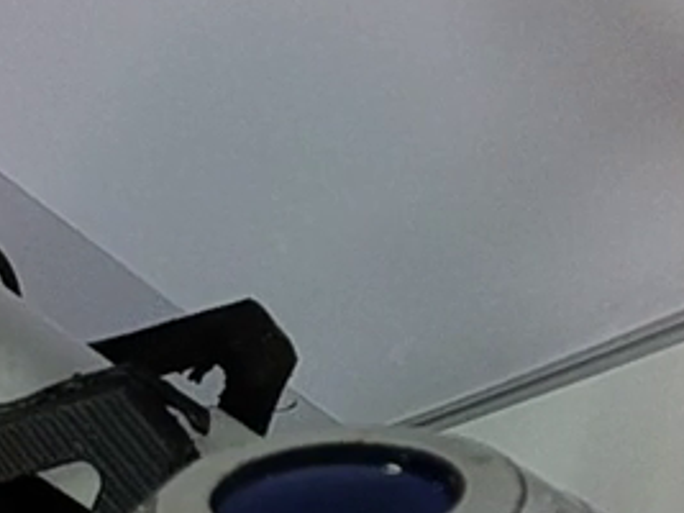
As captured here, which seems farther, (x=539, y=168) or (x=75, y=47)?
(x=75, y=47)

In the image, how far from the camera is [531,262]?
0.663 m

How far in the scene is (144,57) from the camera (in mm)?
668

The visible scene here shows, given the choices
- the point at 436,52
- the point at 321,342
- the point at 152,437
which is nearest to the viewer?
the point at 152,437

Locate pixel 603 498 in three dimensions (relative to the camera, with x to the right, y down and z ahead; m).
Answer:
(0.173, 0.158, 0.550)

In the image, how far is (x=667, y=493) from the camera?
50.4cm

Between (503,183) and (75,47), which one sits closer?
(503,183)

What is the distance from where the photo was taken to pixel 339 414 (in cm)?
94.5

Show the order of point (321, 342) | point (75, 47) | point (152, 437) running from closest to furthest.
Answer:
point (152, 437) → point (75, 47) → point (321, 342)

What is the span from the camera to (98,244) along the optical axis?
2.908 feet

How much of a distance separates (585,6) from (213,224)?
1.337 ft

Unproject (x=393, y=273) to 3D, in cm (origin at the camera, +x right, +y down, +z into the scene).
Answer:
(4.3, 1.4, 73.8)

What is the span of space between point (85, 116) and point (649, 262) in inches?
18.90

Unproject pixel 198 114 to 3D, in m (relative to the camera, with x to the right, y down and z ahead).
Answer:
(-0.114, -0.113, 0.691)

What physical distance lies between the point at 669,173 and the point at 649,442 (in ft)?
0.585

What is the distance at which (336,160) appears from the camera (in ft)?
2.192

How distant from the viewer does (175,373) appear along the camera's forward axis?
0.461ft

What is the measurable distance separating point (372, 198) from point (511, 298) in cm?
13.8

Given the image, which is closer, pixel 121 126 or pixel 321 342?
pixel 121 126

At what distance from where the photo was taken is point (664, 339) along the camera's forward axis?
613 millimetres

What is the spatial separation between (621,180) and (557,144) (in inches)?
1.96

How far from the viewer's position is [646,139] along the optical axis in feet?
1.775

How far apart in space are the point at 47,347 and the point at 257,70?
514 mm
